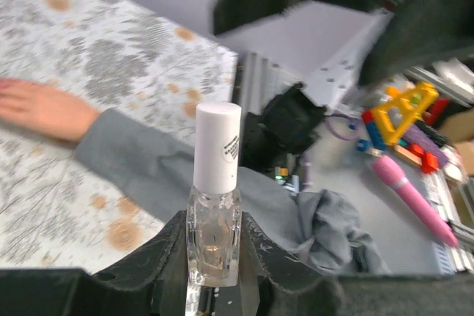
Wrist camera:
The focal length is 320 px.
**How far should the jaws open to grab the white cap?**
1.6 centimetres or so.

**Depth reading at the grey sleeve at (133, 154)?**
40.7 centimetres.

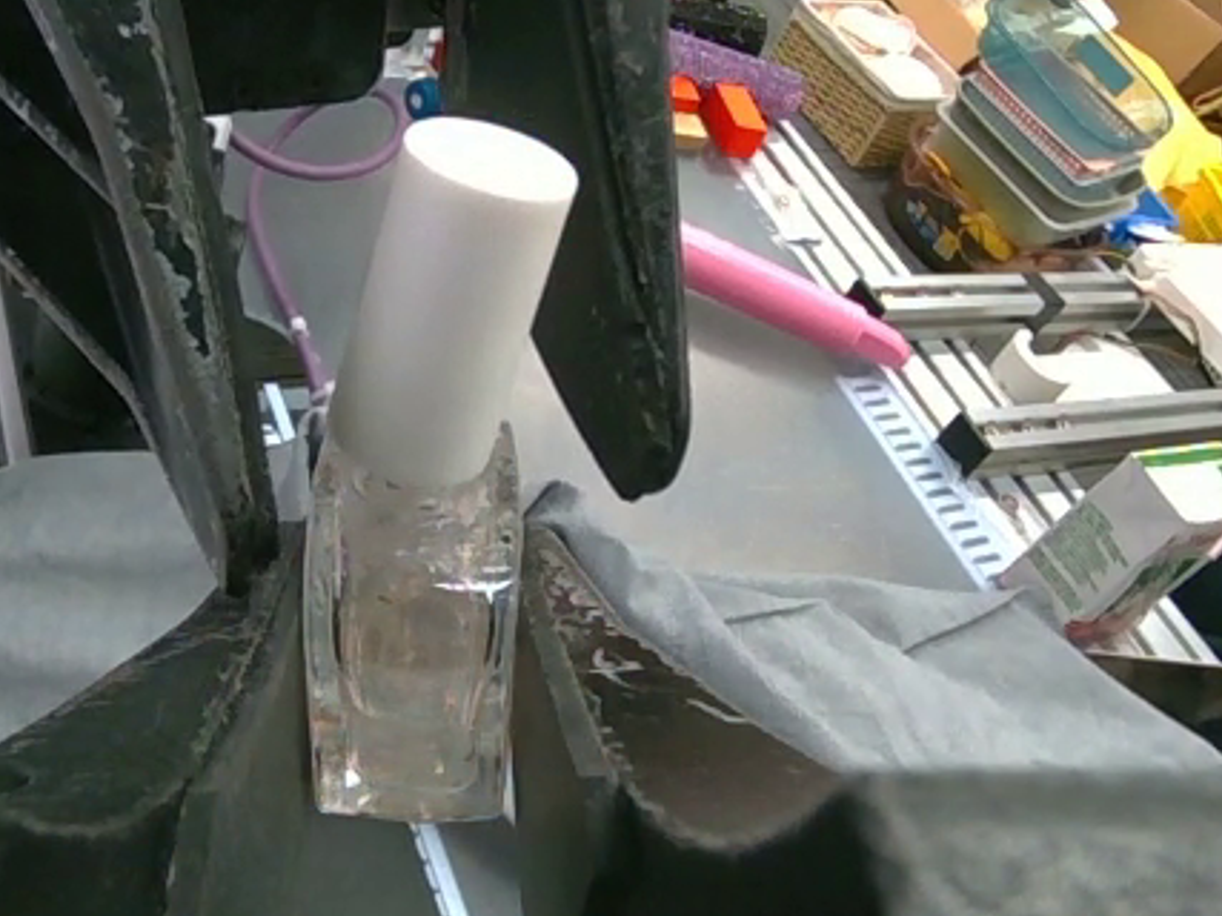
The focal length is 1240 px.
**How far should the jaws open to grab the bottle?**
1.9 centimetres or so.

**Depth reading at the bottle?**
11.6 centimetres.

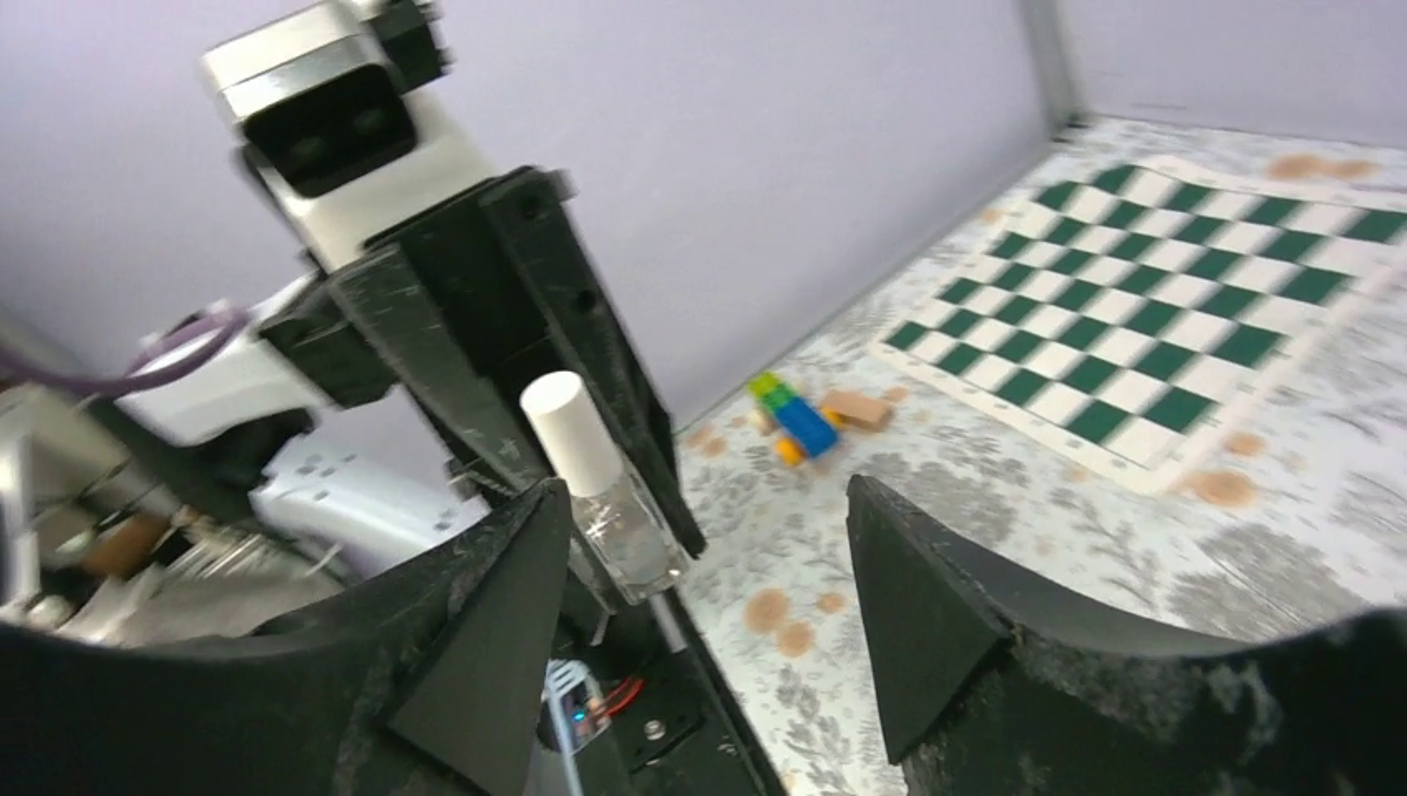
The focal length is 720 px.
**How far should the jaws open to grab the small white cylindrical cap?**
1.5 centimetres or so.

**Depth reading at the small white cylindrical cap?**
16.8 centimetres.

